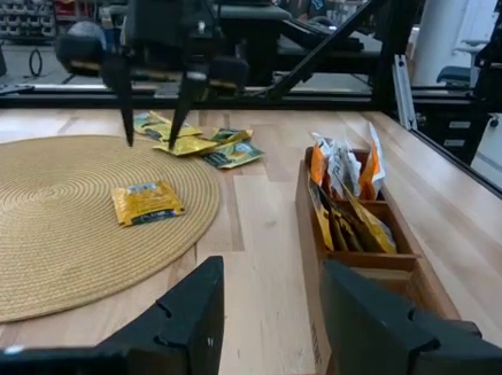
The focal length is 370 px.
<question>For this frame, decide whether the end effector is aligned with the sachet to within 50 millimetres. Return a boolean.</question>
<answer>false</answer>
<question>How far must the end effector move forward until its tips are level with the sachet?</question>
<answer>206 millimetres</answer>
